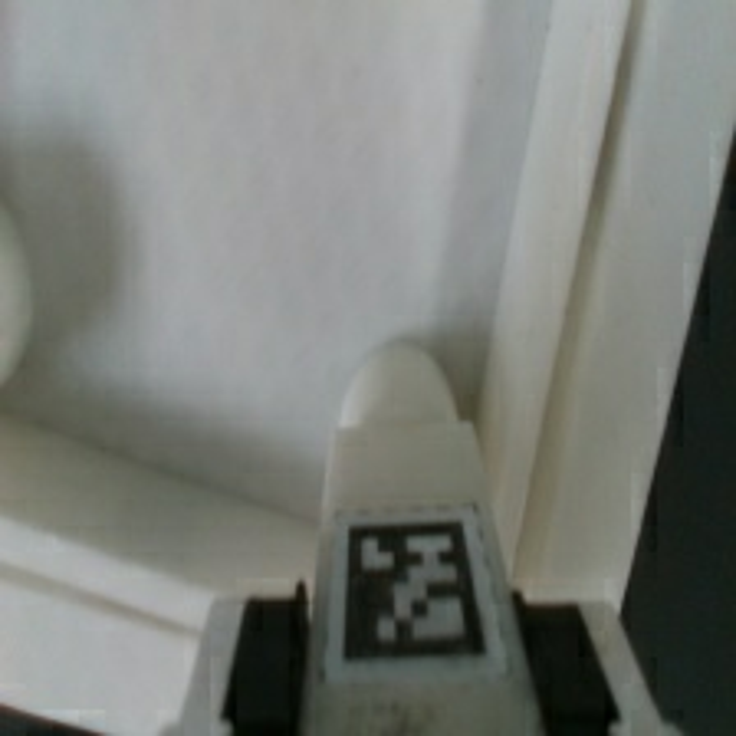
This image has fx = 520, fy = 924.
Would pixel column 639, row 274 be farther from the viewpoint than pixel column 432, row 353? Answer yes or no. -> No.
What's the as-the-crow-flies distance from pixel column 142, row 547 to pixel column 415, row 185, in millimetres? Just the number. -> 85
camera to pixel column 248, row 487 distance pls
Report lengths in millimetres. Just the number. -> 145
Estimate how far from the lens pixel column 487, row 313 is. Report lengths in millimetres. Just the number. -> 135
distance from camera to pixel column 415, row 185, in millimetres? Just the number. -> 129
